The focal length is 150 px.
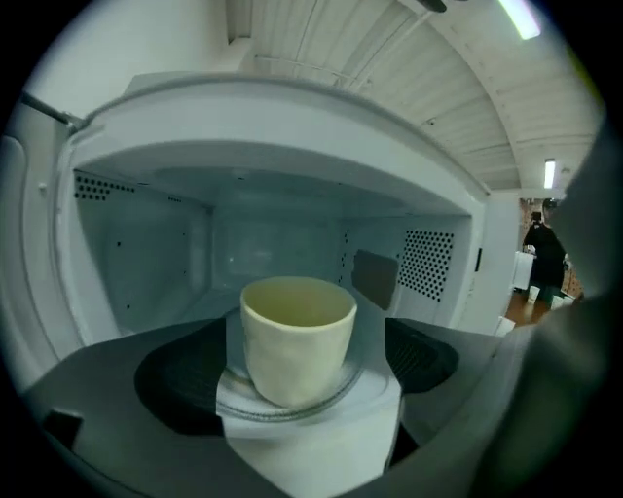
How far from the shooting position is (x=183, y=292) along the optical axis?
18.8 cm

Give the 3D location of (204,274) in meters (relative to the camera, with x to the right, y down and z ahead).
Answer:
(-0.215, 0.052, 0.254)

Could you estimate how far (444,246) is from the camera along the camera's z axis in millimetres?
113

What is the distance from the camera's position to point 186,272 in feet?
0.66

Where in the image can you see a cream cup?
(298, 336)

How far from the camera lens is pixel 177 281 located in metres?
0.18

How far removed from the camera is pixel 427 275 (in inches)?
5.00

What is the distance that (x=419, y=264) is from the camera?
138 millimetres

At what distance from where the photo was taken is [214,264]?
0.907 feet

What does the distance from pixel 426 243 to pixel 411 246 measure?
0.067ft

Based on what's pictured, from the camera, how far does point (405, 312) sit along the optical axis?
0.482 feet

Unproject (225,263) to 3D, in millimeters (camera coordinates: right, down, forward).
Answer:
(-183, 30, 283)
